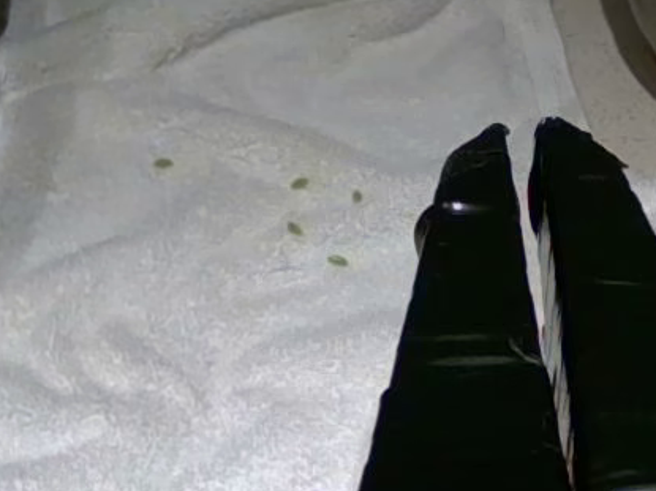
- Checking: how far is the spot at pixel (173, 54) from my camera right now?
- Somewhere near 50.6 centimeters.
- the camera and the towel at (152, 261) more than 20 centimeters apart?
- Yep
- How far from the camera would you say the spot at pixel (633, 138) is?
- Maybe 45.6 centimeters.
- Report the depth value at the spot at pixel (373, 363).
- Close to 37.0 centimeters.
